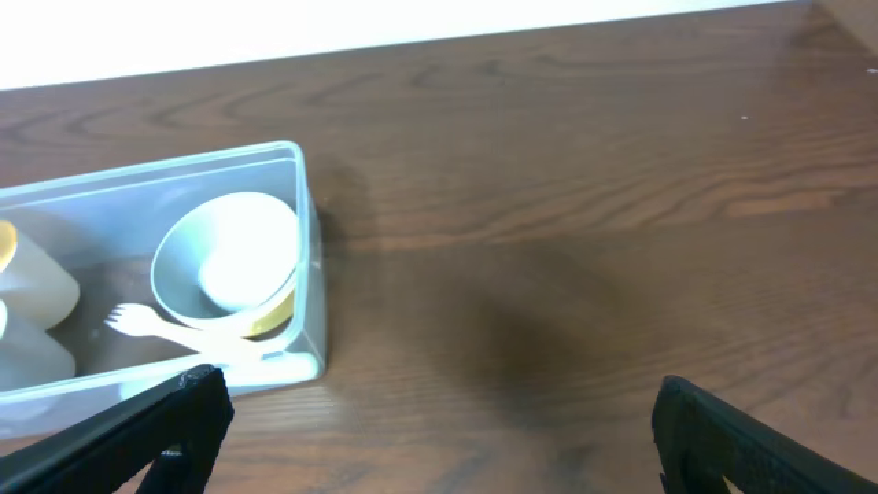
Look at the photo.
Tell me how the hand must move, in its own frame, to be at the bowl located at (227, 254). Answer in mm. 186 left; 99 down; 280 forward
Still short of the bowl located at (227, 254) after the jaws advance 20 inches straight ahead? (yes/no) No.
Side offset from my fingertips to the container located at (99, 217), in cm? 29.9 left
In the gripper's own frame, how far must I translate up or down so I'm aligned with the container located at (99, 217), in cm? 6.8 down
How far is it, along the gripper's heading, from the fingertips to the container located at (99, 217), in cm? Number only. 29.1
